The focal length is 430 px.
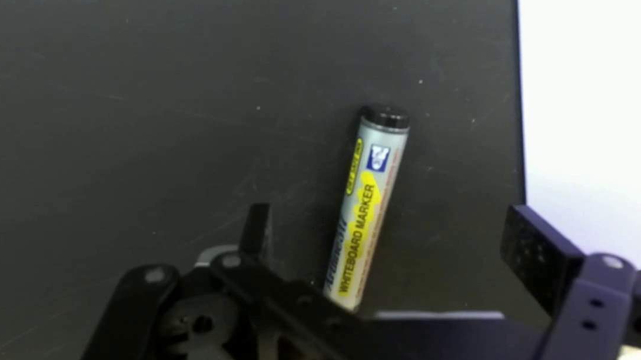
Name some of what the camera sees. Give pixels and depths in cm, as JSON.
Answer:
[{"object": "marker", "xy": [365, 210], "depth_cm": 17.1}]

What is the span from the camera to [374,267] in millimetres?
208

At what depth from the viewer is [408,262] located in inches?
8.21

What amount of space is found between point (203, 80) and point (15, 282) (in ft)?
0.421

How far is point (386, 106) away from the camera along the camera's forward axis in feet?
0.564

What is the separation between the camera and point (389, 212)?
196 millimetres

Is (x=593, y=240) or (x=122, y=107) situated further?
(x=593, y=240)

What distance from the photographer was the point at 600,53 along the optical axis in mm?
175

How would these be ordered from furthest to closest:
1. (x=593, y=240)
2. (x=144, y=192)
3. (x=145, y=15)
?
(x=593, y=240), (x=144, y=192), (x=145, y=15)

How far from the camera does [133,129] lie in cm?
16.9

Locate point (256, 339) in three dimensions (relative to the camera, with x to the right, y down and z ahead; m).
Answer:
(-0.015, 0.037, 0.099)

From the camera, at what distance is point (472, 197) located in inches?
7.75

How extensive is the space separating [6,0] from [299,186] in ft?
0.414

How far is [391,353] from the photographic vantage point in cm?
7.5

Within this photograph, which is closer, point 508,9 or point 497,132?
point 508,9

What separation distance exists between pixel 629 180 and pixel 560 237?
0.321ft

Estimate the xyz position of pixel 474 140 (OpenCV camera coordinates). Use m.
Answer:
(0.065, -0.017, 0.185)

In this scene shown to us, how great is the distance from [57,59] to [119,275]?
0.097m
